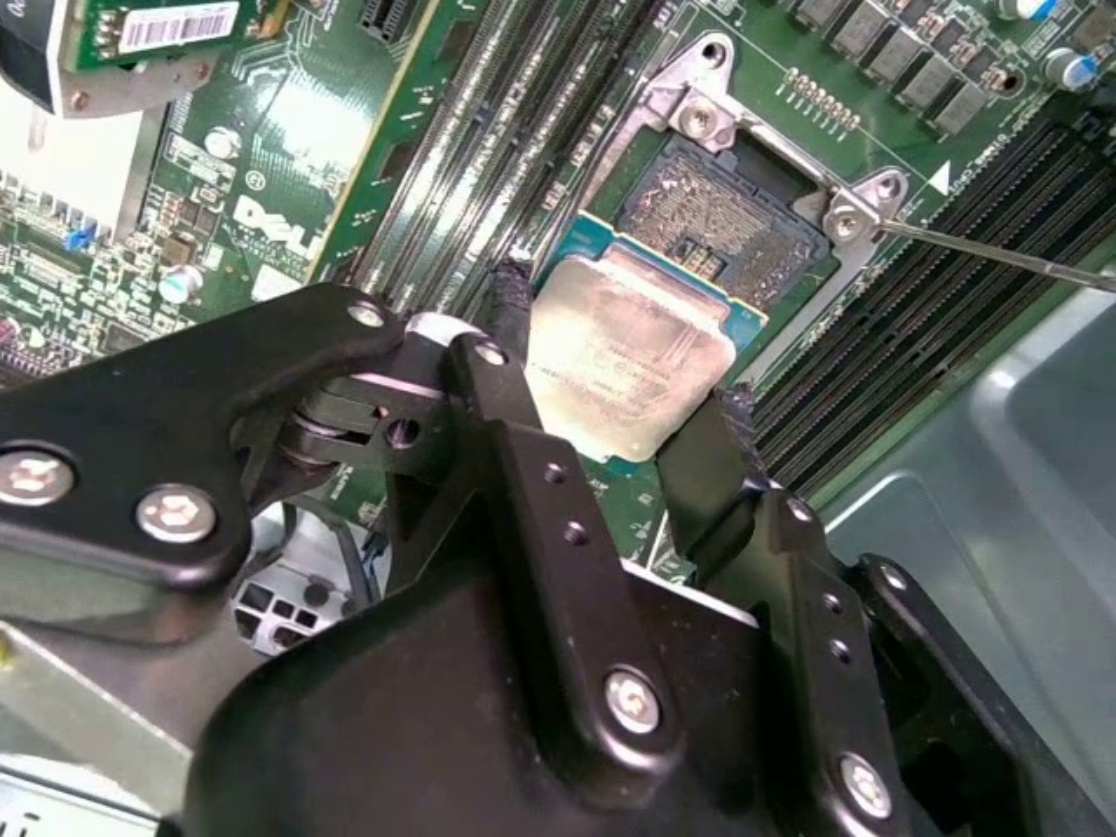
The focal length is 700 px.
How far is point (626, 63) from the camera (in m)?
0.159
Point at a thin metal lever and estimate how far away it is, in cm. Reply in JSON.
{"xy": [1005, 255], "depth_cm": 13.6}
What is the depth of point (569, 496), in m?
0.084
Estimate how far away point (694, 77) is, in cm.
16.0
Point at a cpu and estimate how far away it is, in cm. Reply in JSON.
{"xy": [632, 370], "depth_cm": 14.5}
